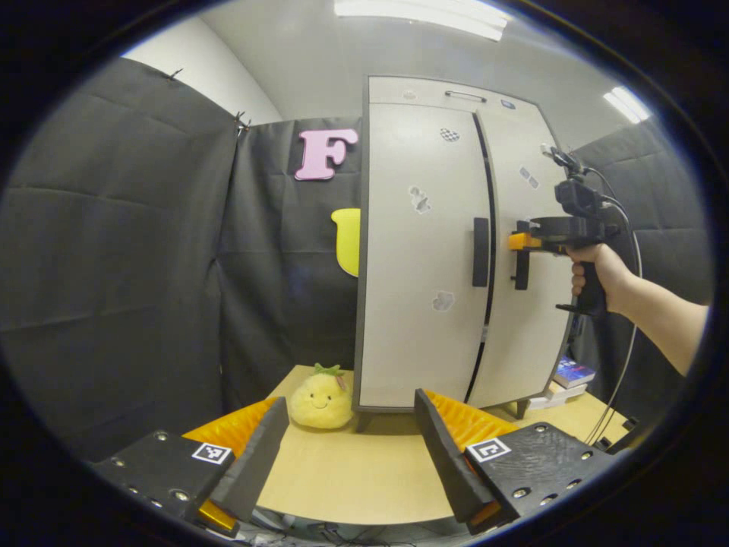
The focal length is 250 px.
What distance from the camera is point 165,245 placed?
0.637 m

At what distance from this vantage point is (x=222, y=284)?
3.123 feet

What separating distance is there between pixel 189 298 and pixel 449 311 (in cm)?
89.4

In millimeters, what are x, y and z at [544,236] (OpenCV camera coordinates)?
(311, -72, 329)

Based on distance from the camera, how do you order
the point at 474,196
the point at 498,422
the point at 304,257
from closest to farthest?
the point at 498,422, the point at 474,196, the point at 304,257

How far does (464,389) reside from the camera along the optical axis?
503 mm

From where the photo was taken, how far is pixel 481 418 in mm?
100

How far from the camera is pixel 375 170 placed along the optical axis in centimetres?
47.6

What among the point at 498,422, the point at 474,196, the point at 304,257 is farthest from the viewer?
the point at 304,257

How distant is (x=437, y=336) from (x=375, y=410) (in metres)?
0.266

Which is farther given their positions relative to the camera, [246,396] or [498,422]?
[246,396]

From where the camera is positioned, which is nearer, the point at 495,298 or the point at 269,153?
the point at 495,298

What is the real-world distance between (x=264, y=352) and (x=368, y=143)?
3.259 feet

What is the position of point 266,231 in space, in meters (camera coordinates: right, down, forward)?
(-0.416, -0.206, 0.960)

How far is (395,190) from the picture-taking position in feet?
1.566

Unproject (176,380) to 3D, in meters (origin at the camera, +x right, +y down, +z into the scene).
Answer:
(-0.691, 0.454, 0.617)

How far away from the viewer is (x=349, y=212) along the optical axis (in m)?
0.937

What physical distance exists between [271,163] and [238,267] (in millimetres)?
567

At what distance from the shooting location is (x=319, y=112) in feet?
5.819

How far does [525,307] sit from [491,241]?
199 millimetres

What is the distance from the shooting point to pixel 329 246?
3.148 ft

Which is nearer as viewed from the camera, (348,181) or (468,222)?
(468,222)

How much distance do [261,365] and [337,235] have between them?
74.6cm
